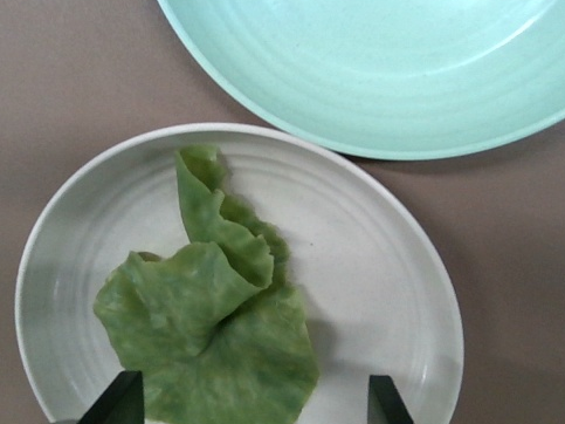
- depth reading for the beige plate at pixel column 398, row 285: 19.4 centimeters
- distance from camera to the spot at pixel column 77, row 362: 22.1 centimeters
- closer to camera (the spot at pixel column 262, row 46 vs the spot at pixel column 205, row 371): The spot at pixel column 262, row 46
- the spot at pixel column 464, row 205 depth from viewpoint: 18.7 centimeters
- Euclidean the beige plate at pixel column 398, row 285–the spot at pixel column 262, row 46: 11.2 centimeters
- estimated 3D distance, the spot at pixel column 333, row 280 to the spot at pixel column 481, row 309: 6.6 centimeters
